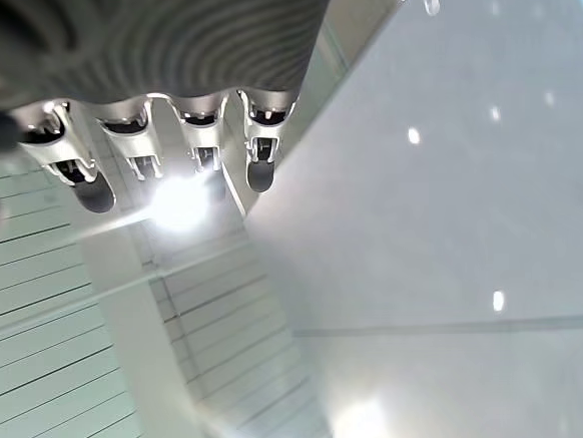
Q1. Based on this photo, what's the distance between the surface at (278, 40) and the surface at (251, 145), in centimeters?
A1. 6.5

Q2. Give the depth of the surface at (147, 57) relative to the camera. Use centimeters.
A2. 4.8

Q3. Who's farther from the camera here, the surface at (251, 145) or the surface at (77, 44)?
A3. surface at (251, 145)

